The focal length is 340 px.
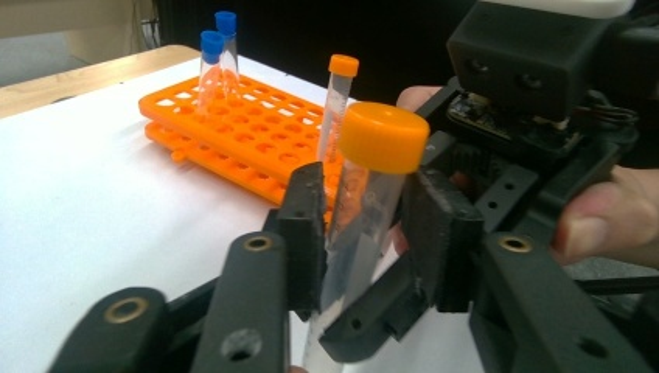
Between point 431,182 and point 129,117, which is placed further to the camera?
point 129,117

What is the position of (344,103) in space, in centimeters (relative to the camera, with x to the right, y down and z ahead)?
(1.2, -6.4, 26.0)

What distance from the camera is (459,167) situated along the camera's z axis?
141mm

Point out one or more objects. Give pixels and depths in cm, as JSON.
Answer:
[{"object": "tube", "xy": [366, 210], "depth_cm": 9.1}]

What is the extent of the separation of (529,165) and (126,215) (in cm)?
27.2

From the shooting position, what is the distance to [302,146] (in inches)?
11.86

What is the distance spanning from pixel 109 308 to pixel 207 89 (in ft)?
0.811

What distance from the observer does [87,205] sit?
0.262m

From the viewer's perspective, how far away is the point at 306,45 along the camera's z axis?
1.145 m

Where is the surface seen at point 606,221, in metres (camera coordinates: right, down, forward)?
(0.090, 0.011, 0.108)

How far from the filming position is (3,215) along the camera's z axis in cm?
24.1

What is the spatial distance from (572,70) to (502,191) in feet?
0.135

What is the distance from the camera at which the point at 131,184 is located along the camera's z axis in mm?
290

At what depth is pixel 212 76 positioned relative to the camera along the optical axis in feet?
0.870

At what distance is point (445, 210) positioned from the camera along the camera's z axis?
74 mm

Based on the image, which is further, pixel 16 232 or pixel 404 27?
pixel 404 27

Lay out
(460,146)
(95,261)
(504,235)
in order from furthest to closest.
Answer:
1. (95,261)
2. (460,146)
3. (504,235)

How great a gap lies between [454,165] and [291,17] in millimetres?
1146
